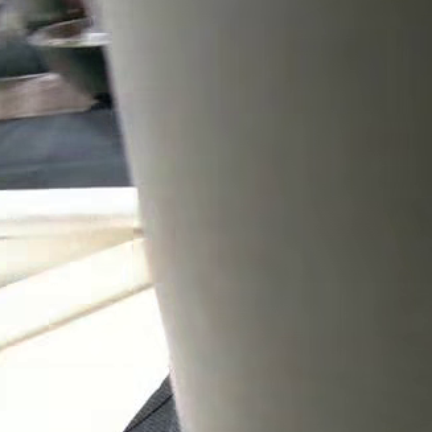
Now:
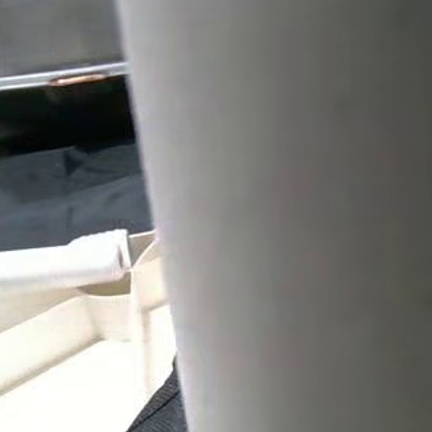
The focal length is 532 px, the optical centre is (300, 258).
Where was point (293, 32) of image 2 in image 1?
out of view
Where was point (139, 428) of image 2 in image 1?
on the gripper
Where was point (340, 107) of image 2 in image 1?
out of view
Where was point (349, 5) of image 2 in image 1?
out of view
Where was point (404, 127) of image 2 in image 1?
out of view
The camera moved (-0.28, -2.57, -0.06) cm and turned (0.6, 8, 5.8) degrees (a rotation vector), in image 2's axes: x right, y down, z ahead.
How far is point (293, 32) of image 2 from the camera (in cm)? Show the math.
In image 1: out of view, so can't triangulate
Depth by eye ≈ 4.0 cm
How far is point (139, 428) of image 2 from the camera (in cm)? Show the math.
In image 1: it moves with the camera, so can't triangulate
Depth by eye ≈ 7.1 cm
